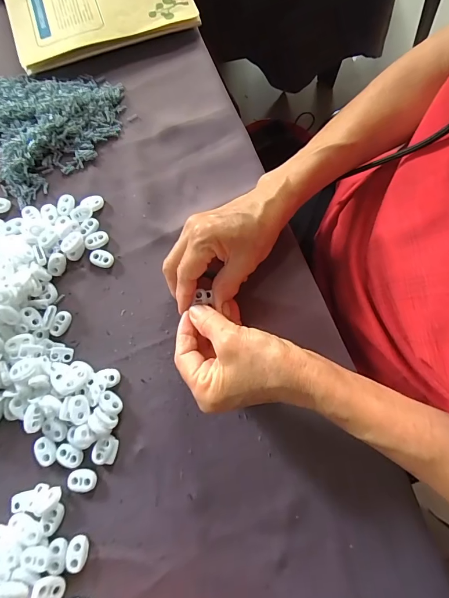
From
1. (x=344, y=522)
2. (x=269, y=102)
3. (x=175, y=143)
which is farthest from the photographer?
(x=269, y=102)

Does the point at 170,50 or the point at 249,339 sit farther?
the point at 170,50

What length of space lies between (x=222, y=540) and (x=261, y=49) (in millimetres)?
737

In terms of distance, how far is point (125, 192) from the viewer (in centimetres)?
35.5

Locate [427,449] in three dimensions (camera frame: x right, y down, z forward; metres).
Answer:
(0.135, 0.094, 0.245)

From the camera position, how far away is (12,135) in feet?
1.174

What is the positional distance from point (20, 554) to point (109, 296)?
0.199m

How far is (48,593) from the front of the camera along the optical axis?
1.053ft

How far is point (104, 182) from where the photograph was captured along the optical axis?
35.7cm

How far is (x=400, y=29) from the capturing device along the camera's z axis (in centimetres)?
78.8

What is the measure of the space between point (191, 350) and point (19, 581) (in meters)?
0.207

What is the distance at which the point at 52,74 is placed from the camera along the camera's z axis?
372 mm

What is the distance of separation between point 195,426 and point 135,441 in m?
0.051

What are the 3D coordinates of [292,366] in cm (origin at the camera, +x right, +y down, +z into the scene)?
(4.8, 4.2, 25.4)

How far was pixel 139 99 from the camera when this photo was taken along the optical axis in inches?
14.46

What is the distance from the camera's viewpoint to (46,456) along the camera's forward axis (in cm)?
33.4

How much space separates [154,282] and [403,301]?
0.221m

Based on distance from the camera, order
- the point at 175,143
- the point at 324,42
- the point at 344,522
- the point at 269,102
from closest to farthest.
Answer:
the point at 344,522, the point at 175,143, the point at 324,42, the point at 269,102

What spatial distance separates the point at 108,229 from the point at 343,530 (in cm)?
33.1

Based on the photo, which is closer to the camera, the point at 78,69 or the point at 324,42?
the point at 78,69

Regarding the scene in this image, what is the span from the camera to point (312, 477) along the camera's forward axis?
1.058 ft

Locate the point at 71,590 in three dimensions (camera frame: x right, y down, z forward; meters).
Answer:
(-0.114, 0.212, 0.328)
